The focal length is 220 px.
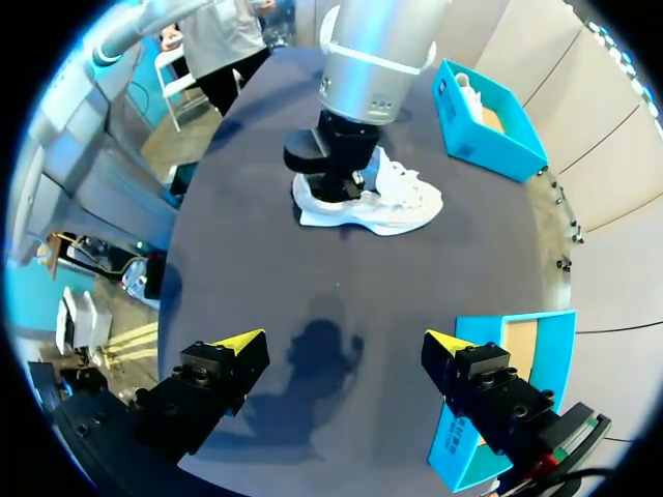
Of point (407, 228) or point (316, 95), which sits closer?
point (407, 228)

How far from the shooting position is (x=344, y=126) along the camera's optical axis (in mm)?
223

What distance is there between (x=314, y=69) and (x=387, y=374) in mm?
917

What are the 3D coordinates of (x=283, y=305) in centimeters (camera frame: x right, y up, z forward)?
(-11.4, -9.3, 37.9)

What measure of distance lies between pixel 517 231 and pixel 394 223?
15.18 inches

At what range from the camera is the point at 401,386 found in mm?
357

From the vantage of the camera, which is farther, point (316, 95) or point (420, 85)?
point (420, 85)

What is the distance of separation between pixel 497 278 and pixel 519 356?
0.746 feet

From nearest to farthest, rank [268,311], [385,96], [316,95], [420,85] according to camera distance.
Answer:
[385,96]
[268,311]
[316,95]
[420,85]

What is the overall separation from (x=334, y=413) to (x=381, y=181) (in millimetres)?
428

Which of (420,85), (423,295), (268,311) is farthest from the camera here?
(420,85)

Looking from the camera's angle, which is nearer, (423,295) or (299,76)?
(423,295)

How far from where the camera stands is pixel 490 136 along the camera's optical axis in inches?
14.95

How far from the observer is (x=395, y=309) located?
1.287 ft

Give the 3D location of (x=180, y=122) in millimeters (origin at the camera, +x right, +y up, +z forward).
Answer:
(-1635, 1308, 1387)

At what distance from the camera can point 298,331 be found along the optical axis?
14.57 inches

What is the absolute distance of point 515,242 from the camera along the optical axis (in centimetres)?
44.8

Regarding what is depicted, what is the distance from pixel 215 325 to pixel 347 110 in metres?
0.420

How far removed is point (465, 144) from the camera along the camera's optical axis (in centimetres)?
43.6

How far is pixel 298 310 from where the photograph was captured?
38.0 centimetres

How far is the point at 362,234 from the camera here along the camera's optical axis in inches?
16.57

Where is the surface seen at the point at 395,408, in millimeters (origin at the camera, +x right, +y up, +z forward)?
(97, -302, 345)

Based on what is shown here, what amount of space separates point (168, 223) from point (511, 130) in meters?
1.336
